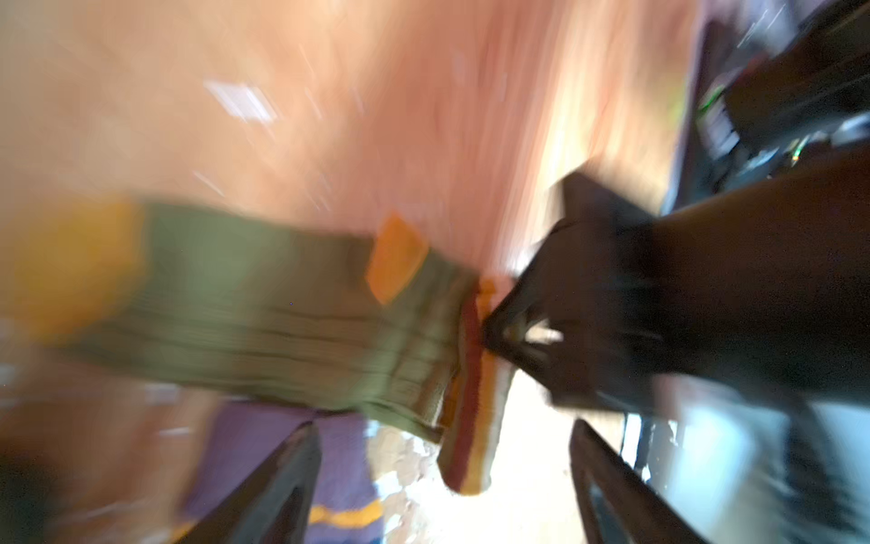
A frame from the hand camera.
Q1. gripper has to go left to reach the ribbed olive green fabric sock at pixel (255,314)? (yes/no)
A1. Yes

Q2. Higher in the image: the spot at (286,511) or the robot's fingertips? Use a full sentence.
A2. The robot's fingertips are higher in the image.

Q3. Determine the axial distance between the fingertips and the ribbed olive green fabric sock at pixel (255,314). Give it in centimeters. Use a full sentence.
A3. For the fingertips to be even with the ribbed olive green fabric sock at pixel (255,314), the arm must advance 7.8 centimeters.

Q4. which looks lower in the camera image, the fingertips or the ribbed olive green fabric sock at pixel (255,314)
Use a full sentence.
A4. In the camera image, the fingertips appear lower than the ribbed olive green fabric sock at pixel (255,314).

